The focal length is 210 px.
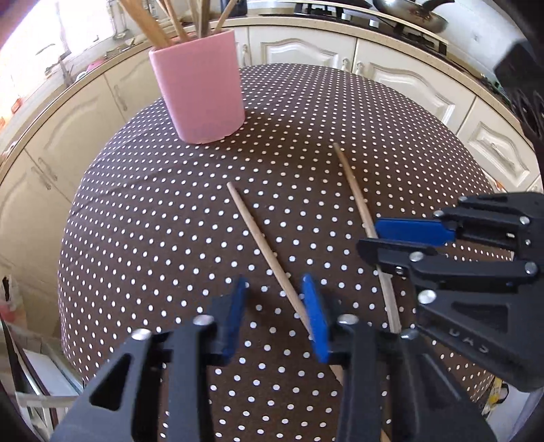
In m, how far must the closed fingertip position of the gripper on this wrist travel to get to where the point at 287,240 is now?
0.029

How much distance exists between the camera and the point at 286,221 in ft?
0.481

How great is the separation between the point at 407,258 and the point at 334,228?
0.061m

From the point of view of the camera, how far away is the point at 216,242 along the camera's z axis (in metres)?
0.139

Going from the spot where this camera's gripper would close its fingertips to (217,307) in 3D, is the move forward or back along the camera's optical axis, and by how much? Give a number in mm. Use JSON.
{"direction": "back", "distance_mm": 44}

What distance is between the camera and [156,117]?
0.757 feet

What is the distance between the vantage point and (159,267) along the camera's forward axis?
130 millimetres

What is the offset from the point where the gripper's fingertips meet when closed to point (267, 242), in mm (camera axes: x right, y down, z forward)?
(-4, -25, 8)

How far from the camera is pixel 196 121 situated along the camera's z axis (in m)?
0.168

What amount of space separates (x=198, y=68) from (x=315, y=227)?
6.21 inches

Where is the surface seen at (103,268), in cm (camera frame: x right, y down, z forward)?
(-14.1, 3.4, 12.8)

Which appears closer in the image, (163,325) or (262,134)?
(163,325)

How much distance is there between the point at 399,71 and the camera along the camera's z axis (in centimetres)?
41.1

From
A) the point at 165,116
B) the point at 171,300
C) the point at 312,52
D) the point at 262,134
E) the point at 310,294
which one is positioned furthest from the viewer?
the point at 312,52

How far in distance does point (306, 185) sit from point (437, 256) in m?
0.110

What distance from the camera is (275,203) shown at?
0.504 ft

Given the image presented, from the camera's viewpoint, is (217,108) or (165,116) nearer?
(217,108)

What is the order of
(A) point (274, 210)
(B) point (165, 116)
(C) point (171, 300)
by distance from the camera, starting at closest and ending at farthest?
(C) point (171, 300) < (A) point (274, 210) < (B) point (165, 116)

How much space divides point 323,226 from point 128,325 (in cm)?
15.9

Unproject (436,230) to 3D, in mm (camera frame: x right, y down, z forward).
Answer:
(97, 2, 97)

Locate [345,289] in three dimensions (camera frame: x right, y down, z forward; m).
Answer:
(0.046, 0.039, 0.123)

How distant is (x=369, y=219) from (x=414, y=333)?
9.8 centimetres

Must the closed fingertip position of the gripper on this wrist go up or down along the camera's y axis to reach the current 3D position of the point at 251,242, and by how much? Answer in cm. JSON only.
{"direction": "up", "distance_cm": 2.5}

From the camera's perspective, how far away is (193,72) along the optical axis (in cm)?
12.5

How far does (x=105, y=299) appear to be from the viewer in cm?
11.7

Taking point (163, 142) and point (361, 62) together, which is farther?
point (361, 62)

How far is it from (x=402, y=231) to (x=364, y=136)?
0.128 m
